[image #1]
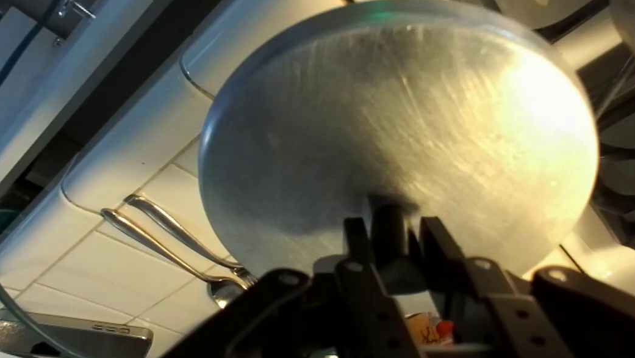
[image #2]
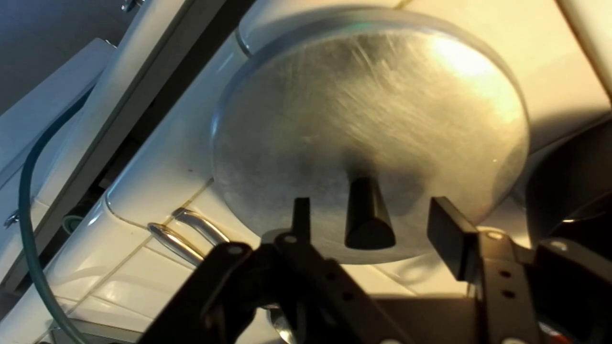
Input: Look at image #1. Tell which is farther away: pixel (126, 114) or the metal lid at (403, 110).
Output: Probably pixel (126, 114).
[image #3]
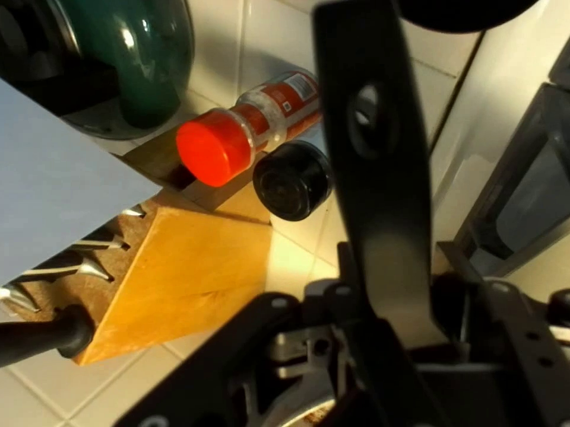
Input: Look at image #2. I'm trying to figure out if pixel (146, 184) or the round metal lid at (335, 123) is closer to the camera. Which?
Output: The round metal lid at (335, 123) sits closer.
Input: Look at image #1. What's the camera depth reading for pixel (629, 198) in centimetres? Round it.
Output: I'd say 42 cm.
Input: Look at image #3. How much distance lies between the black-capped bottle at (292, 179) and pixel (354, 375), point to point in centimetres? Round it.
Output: About 18 cm apart.
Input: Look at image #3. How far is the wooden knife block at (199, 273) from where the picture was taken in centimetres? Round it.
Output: Looks like 39 cm.
